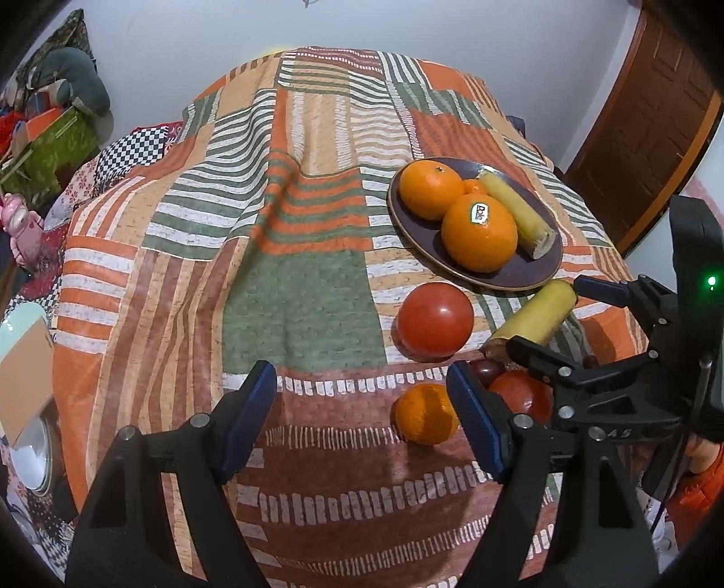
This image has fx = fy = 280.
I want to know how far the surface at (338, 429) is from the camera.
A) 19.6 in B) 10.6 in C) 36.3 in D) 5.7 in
D

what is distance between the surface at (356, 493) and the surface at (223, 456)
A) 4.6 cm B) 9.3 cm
B

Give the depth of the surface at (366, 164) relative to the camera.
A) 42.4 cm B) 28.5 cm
B

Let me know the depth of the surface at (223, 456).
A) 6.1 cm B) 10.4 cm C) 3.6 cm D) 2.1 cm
A

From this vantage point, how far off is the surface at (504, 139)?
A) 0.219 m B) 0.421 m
B

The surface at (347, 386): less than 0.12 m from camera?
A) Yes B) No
B

